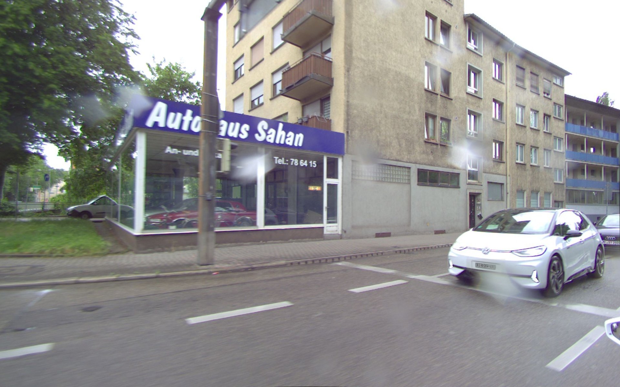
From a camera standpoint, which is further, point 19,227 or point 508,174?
point 508,174

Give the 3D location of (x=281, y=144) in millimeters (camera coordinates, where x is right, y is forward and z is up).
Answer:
(-1170, 12015, 1860)

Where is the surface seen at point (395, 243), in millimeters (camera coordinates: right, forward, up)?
(3291, 12567, -1833)

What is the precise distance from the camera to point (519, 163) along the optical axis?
24.5 meters

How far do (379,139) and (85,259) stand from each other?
12374mm

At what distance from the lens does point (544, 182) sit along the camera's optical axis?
1050 inches

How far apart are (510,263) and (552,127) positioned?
28.9 metres

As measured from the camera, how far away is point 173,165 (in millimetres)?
18029

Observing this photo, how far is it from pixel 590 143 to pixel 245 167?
39.8 meters

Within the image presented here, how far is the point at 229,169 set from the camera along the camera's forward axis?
8483 mm

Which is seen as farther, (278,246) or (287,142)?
(287,142)

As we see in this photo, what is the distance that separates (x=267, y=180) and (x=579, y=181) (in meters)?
32.8

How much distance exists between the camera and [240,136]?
433 inches

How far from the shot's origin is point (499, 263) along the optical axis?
573 cm

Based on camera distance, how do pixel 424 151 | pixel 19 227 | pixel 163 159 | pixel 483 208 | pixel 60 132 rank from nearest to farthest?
pixel 19 227 < pixel 60 132 < pixel 163 159 < pixel 424 151 < pixel 483 208

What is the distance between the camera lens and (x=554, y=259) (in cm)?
545

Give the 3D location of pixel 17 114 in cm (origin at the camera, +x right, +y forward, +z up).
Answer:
(-1263, 1364, 338)

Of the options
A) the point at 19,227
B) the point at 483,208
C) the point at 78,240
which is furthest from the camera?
the point at 483,208

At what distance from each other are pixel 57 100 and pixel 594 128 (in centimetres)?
4568

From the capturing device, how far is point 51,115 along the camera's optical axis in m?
12.8

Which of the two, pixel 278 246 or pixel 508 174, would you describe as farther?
pixel 508 174

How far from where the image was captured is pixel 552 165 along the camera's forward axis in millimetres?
27185

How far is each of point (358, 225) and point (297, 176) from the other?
443 centimetres
